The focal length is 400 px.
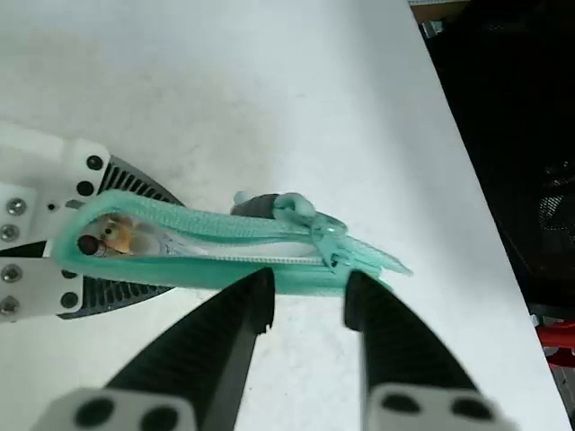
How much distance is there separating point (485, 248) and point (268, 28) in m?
0.342

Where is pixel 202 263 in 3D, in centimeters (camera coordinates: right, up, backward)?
(-3.6, -1.8, -15.7)

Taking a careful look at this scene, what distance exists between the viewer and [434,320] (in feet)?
1.412

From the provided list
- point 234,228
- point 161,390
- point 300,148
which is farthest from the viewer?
point 300,148

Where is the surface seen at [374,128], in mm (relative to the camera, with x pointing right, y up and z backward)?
(82, 92, -427)

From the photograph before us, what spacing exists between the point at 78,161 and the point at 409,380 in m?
0.157

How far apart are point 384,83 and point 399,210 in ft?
0.457

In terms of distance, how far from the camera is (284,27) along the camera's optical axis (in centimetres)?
39.5

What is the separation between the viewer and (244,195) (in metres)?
0.345

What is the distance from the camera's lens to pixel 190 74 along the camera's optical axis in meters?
0.347

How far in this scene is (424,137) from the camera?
457 millimetres

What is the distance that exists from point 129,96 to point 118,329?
18.0cm

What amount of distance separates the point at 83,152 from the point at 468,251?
41.5 cm

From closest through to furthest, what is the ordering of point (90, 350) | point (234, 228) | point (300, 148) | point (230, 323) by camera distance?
point (230, 323) < point (234, 228) < point (90, 350) < point (300, 148)

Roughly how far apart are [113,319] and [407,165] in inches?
12.59

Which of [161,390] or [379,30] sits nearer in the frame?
[161,390]

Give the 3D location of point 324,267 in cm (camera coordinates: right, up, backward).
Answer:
(1.1, -2.0, -15.9)

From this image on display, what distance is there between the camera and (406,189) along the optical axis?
17.19 inches

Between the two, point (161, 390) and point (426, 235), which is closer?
point (161, 390)

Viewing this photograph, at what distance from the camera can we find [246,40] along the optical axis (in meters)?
0.375

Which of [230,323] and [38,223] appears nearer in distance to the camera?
[230,323]

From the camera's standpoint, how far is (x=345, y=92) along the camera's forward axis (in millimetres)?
417

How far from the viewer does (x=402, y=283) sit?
1.371ft
